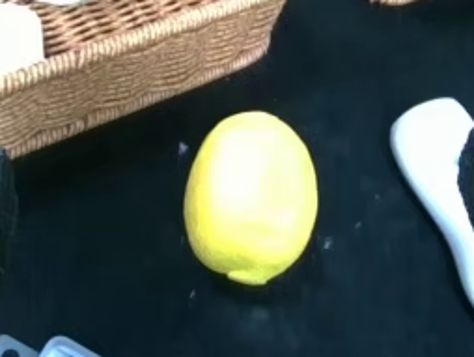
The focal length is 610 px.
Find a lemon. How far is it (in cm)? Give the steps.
Pixel: (250, 180)
Opposite edges: (231, 280), (272, 116)
Apparent size = √((272 − 231)² + (280 − 116)²) = 169 px
Real size ≈ 7.6 cm
Depth = focal length × real size / apparent size = 610 × 7.6 / 169 = 27.4 cm
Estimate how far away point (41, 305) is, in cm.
27.5
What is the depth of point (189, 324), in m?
0.284
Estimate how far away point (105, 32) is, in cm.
34.2
